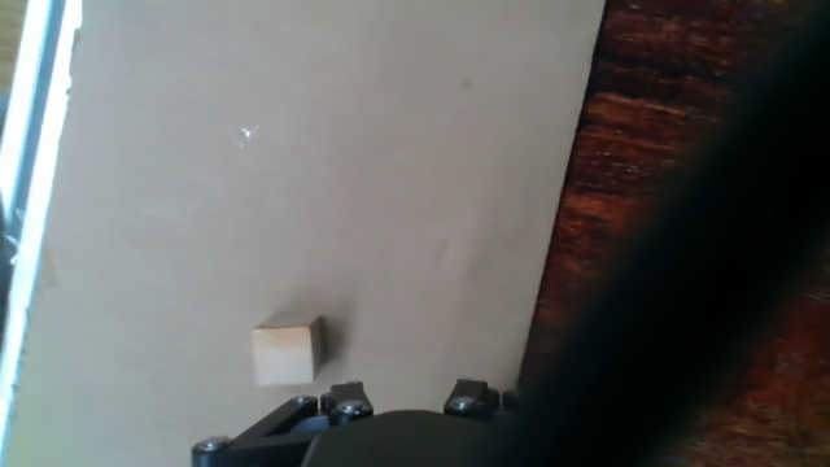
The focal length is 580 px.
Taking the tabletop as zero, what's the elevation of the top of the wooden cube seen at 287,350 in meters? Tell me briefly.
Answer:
The top of the wooden cube seen at 287,350 is 0.032 meters above the tabletop.
